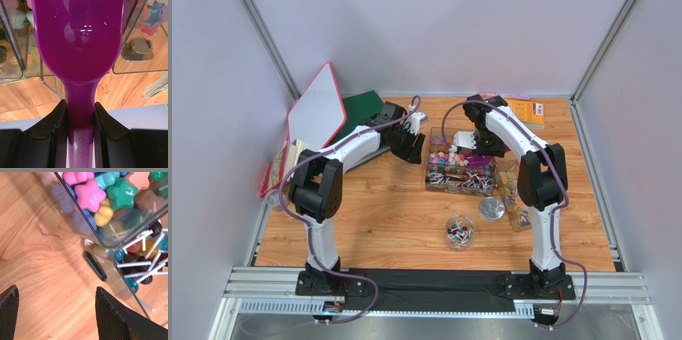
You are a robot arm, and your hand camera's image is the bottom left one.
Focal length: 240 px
Question: Which is nearest the camera out of the spot at pixel (117, 294) and the spot at pixel (121, 199)? Answer in JSON.
Answer: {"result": "spot at pixel (121, 199)"}

Question: What's the distance to the spot at pixel (61, 199) from the camera position? Answer in millimeters. Answer in JSON.
Answer: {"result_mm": 187}

Question: Depth estimate for the spot at pixel (61, 189), please. Answer in millimeters. Answer in JSON.
Answer: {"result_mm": 180}

Question: What's the distance to the spot at pixel (114, 225) from the camera position? Answer in millimeters. Answer in JSON.
Answer: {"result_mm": 187}

Question: What is the depth value of the spot at pixel (35, 200)? Answer in millimeters. Answer in JSON.
Answer: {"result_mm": 195}

Question: Estimate the distance from the camera to the spot at pixel (34, 332). Answer in millimeters. Answer in JSON.
Answer: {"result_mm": 221}

